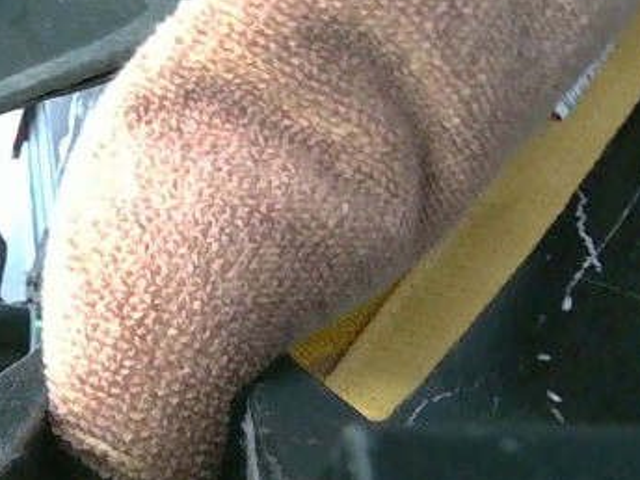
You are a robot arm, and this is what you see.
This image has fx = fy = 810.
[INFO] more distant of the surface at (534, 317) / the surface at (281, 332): The surface at (534, 317).
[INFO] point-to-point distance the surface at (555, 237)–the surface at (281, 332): 0.08 m.
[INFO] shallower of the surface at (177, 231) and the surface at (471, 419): The surface at (177, 231).
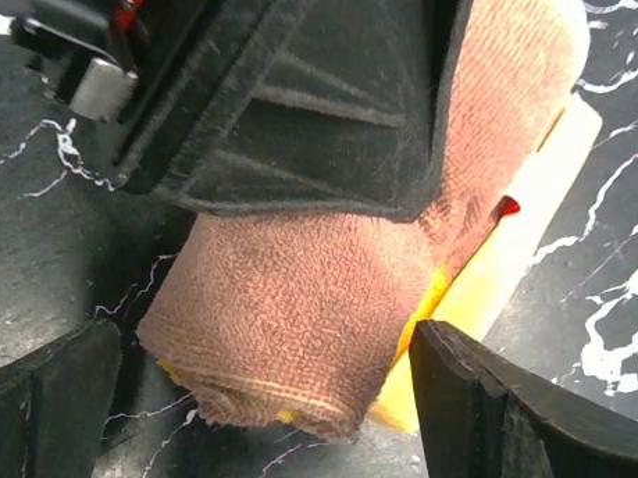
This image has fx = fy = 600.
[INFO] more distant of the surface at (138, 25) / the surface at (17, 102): The surface at (17, 102).
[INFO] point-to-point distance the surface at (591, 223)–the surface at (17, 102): 0.18 m.
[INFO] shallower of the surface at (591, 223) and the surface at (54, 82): The surface at (54, 82).
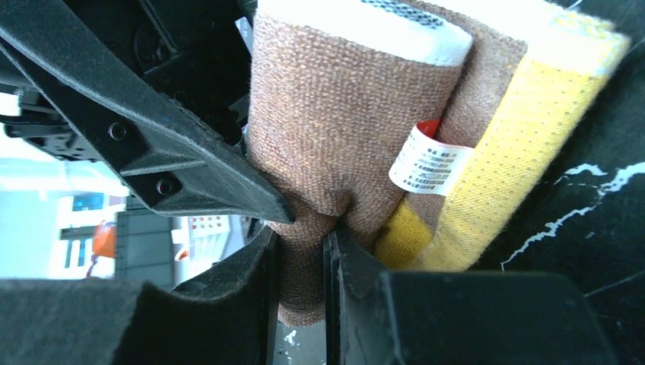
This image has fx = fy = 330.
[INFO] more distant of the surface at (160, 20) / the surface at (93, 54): The surface at (160, 20).
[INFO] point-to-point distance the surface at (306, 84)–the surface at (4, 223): 3.57 m.
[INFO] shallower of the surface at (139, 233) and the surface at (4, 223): The surface at (139, 233).
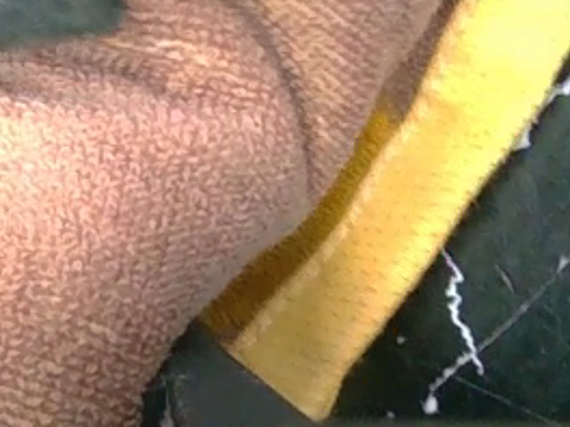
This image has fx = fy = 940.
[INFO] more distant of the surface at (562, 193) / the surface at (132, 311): The surface at (562, 193).
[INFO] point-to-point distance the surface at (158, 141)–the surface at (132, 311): 0.02 m.
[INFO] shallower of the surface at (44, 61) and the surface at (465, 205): The surface at (44, 61).
